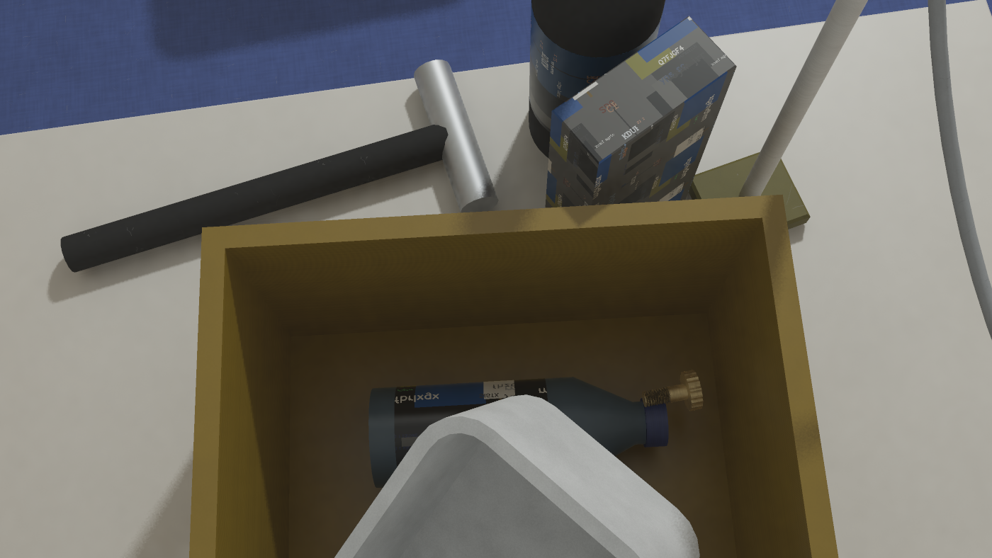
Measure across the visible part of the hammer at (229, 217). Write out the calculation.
Real span ≈ 26.8 cm
Endpoints: (98, 265), (473, 130)
Span in pixels = √((473 - 98)² + (265 - 130)²) = 399 px
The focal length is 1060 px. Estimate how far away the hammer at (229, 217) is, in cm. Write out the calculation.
Depth = focal length × real span / span in pixels = 1060 × 26.8 / 399 = 71.2 cm
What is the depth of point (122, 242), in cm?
70.1
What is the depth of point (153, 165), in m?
0.745
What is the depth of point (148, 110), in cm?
175.7
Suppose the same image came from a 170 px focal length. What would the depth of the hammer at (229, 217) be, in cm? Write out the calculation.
Depth = focal length × real span / span in pixels = 170 × 26.8 / 399 = 11.4 cm
